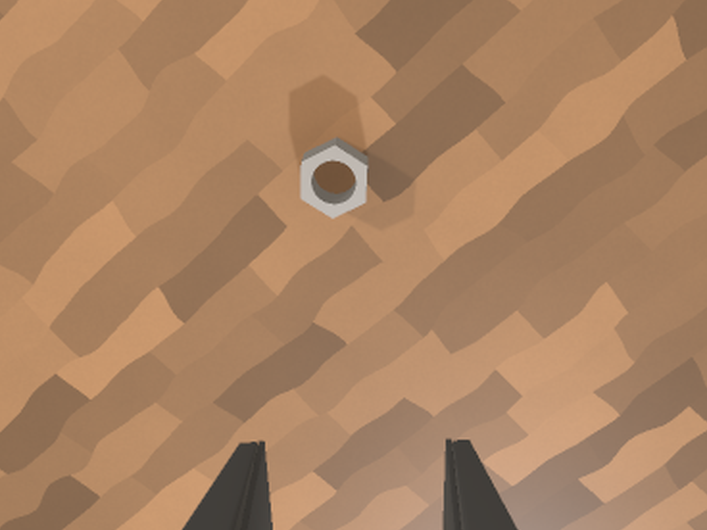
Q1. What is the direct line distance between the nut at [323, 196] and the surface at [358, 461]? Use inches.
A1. Approximately 2.7 inches

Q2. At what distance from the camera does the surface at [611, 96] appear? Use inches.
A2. Approximately 6.8 inches

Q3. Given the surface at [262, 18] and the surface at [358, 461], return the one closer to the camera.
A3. The surface at [262, 18]

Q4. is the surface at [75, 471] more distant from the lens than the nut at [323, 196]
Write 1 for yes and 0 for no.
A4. 1

